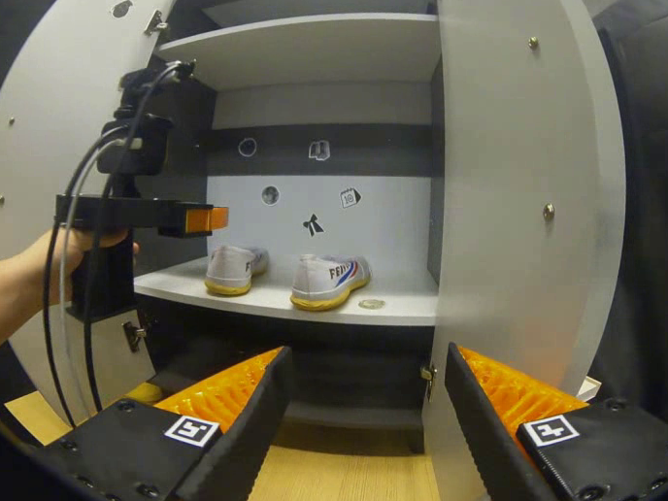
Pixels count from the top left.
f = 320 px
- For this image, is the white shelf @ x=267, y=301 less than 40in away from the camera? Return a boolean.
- True
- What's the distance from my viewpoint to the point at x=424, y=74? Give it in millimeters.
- 496mm.
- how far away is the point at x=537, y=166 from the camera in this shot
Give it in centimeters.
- 12.1cm.
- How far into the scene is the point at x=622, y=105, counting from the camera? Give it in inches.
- 20.1in.
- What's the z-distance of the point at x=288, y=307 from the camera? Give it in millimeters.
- 389mm.
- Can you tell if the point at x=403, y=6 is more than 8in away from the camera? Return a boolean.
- True
